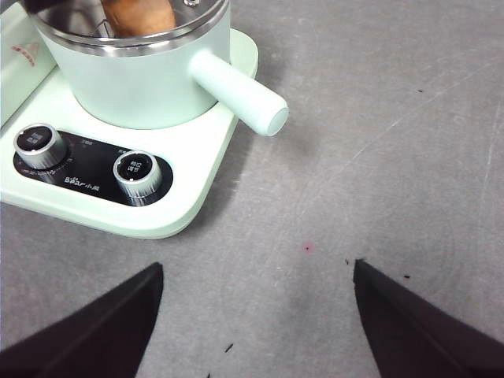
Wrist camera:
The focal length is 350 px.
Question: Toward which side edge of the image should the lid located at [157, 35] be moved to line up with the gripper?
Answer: right

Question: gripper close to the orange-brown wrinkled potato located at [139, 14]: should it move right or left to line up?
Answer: left

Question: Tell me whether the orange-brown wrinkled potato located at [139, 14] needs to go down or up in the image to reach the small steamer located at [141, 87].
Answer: down

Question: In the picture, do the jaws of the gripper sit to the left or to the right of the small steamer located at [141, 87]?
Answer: right

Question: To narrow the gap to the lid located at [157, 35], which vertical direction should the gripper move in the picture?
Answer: up

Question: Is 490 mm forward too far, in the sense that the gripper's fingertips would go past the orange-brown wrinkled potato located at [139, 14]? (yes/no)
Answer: yes

